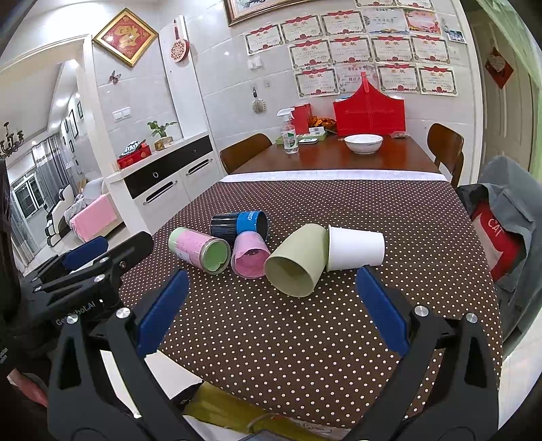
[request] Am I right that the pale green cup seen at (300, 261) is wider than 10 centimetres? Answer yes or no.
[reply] No.
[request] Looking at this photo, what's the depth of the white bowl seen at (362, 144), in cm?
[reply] About 73.5 centimetres.
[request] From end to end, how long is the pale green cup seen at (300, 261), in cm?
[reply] About 11.8 centimetres.
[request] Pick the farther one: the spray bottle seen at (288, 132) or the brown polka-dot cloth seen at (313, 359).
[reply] The spray bottle.
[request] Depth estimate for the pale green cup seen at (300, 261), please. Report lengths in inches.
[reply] About 10.3 inches.
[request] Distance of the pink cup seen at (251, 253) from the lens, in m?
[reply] About 0.350 metres.
